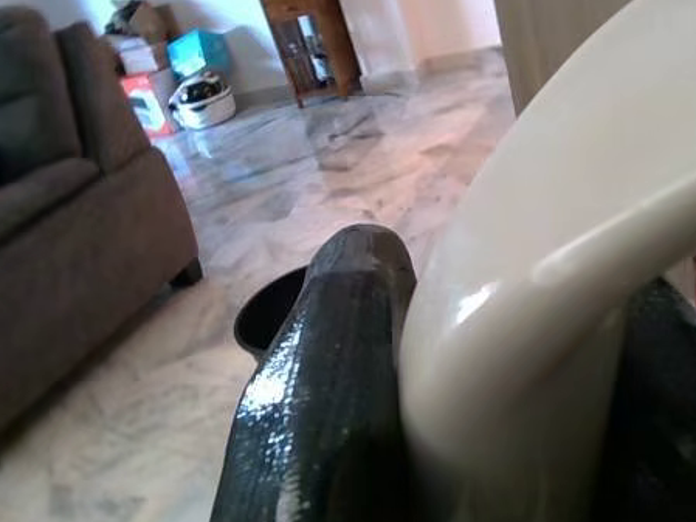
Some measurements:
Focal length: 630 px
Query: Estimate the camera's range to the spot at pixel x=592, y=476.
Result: It's roughly 0.069 meters from the lens.
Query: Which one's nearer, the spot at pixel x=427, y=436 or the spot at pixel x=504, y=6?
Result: Looks like the spot at pixel x=427, y=436.
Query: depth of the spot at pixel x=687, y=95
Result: About 0.069 meters.
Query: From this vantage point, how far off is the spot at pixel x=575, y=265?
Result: The camera is 0.069 meters from the spot at pixel x=575, y=265.
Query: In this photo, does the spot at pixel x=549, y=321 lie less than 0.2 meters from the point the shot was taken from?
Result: Yes
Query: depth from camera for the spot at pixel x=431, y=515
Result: 0.068 meters.
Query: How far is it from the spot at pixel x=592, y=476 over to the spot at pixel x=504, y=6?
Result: My estimate is 1.063 meters.
